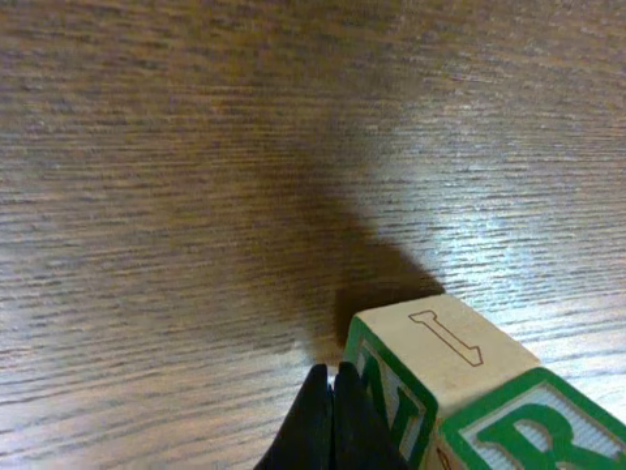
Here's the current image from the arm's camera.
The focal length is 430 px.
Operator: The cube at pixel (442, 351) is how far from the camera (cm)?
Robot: 8.5 cm.
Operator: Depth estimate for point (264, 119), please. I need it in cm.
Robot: 7.9 cm.
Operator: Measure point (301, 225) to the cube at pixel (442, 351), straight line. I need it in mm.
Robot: 39 mm.
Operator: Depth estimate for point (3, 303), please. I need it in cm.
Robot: 8.1 cm.
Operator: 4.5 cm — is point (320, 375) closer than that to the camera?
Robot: No.
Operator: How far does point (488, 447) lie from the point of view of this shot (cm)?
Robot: 6.6 cm.
